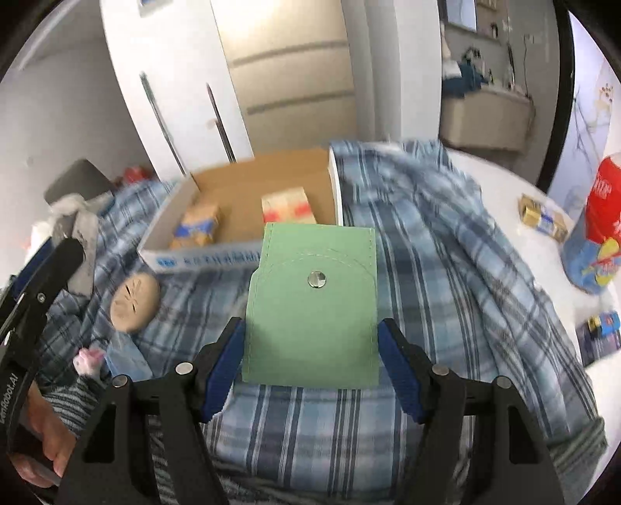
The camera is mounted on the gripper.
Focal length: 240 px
Distance of the plaid cloth at [427, 272] from the lens, in centimeters? -> 21.9 cm
Pixel [323, 289] and the cardboard box at [241, 187]: which is further from the camera? -> the cardboard box at [241, 187]
Depth estimate for the green pouch at [313, 307], please. [centimeters] -> 12.6 cm
What is the depth value of pixel [166, 411], in centimeters? -> 5.1 cm
Please tell me whether pixel [440, 134] or pixel [366, 196] is farther from the camera. -> pixel [440, 134]
Based on this photo, what's the distance between the green pouch at [313, 307] and the plaid cloth at [427, 272], in centimeters? -> 14.9 cm
Please compare pixel [309, 186] and pixel [262, 120] and say which is nearer to the camera. -> pixel [309, 186]
